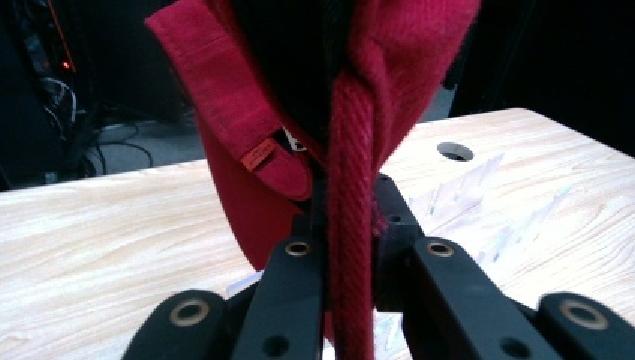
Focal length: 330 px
pixel (468, 263) range from camera = 6.8 centimeters.
depth at pixel (447, 269) = 6.7 centimeters.
pixel (439, 273) depth (from camera) = 6.5 centimeters.
pixel (303, 276) camera range = 6.6 centimeters.
pixel (307, 272) z-depth = 6.7 centimeters.
camera range to pixel (357, 128) = 6.2 centimeters.
pixel (289, 276) distance from viewpoint = 6.6 centimeters.
measured distance pixel (307, 272) to pixel (357, 128) = 3.1 centimeters.
